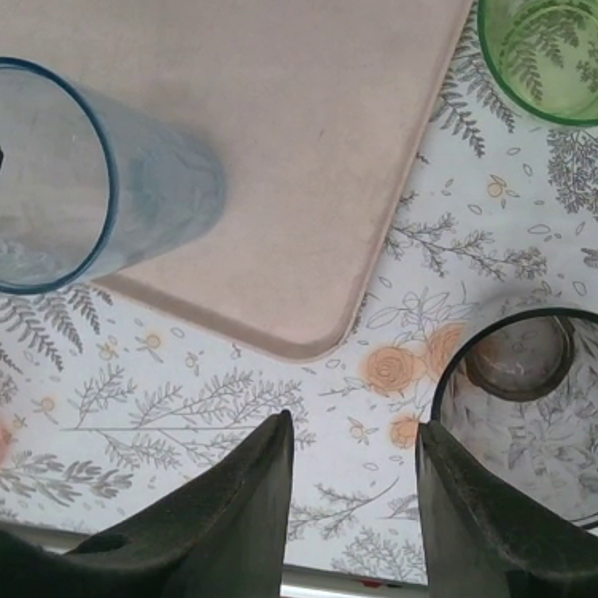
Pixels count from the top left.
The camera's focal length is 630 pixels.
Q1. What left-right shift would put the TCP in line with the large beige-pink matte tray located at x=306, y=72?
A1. 2.9 centimeters to the left

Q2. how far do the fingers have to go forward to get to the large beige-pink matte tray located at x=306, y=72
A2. around 24.7 centimeters

